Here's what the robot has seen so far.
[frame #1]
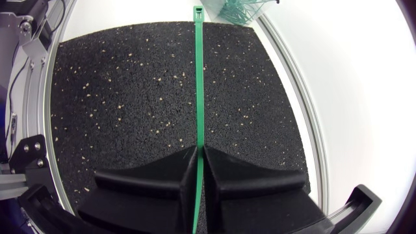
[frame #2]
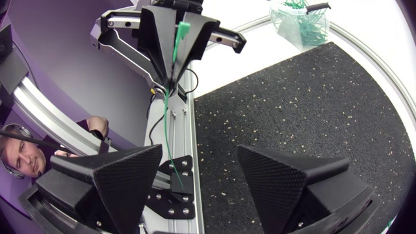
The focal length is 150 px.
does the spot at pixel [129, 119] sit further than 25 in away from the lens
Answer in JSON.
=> {"answer": true}
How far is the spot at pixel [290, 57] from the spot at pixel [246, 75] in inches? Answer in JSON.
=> {"answer_in": 6.7}
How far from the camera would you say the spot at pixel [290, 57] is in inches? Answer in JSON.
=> {"answer_in": 16.2}
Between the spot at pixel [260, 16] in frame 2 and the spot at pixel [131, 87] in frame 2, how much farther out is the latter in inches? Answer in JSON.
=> {"answer_in": 48.0}
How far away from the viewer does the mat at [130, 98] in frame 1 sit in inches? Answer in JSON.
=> {"answer_in": 9.5}
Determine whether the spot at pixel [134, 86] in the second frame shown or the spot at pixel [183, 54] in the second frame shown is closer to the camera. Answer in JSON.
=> {"answer": "spot at pixel [183, 54] in the second frame shown"}
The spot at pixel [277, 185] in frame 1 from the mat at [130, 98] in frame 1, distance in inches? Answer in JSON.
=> {"answer_in": 10.1}
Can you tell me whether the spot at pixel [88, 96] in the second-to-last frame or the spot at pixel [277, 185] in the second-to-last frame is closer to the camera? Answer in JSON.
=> {"answer": "spot at pixel [277, 185] in the second-to-last frame"}
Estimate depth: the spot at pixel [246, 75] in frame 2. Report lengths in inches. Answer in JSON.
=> {"answer_in": 18.8}
